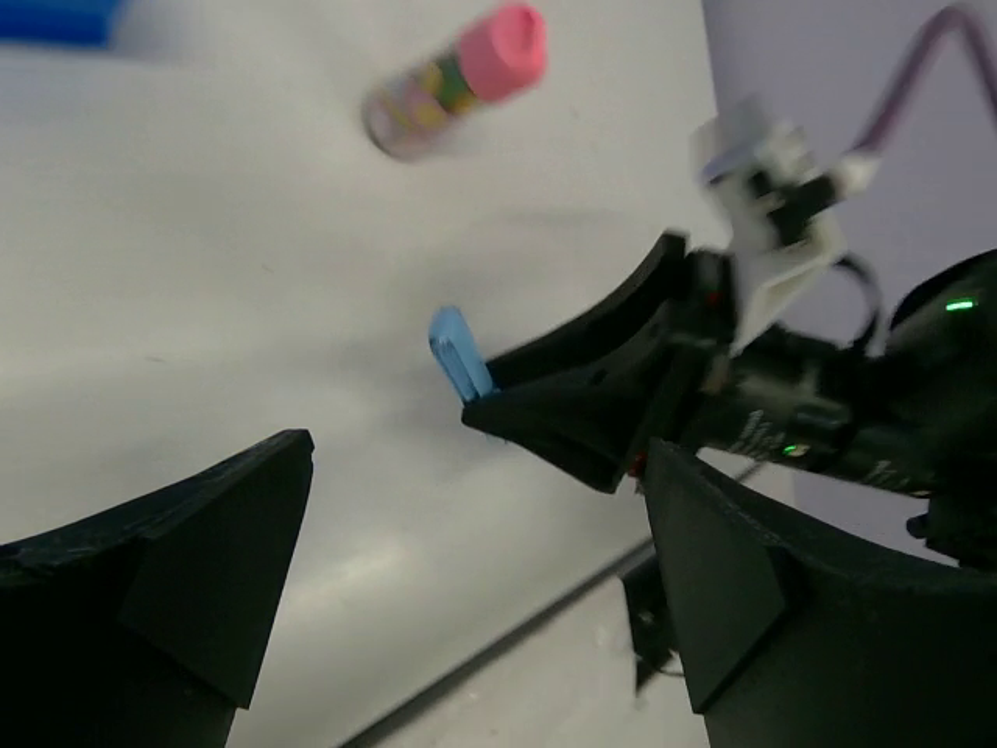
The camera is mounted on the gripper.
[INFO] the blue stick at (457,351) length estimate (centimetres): 4.6
